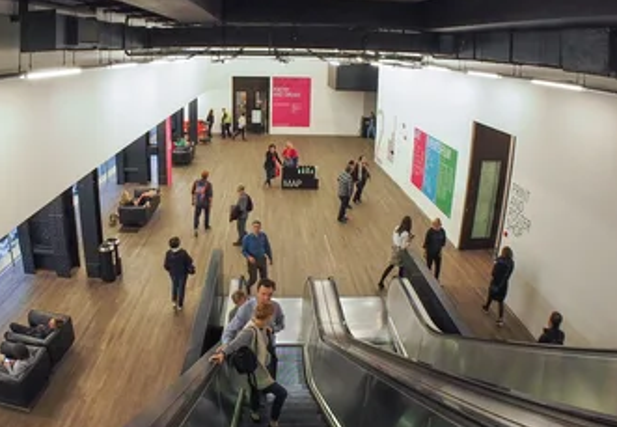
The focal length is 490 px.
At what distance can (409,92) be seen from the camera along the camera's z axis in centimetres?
1307

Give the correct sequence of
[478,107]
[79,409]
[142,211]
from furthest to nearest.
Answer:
[142,211] → [478,107] → [79,409]

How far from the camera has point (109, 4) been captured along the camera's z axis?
5069 mm

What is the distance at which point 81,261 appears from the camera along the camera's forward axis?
9.56 m

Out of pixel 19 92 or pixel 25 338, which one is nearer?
pixel 19 92

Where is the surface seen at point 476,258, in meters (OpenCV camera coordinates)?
(3.21, 0.83, 10.17)

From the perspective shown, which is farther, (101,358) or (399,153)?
(399,153)

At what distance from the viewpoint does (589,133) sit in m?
6.48

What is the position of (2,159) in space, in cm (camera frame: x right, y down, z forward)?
(-311, -55, 457)

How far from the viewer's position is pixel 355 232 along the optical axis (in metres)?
11.2

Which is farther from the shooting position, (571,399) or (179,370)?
(179,370)

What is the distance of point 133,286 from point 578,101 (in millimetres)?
7558

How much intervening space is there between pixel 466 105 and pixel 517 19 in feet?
19.2

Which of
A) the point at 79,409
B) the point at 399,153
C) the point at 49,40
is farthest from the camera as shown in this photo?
the point at 399,153

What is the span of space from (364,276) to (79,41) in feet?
21.3

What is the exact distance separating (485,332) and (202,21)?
6.11 meters

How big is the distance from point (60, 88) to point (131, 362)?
3.90 meters

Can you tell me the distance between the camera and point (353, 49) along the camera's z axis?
7272 millimetres

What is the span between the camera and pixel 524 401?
106 inches

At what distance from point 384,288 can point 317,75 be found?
1345cm

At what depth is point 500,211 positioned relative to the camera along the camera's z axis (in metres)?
9.96

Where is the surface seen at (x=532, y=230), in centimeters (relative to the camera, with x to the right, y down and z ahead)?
(333, 21, 792)

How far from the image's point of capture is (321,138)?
20.8m
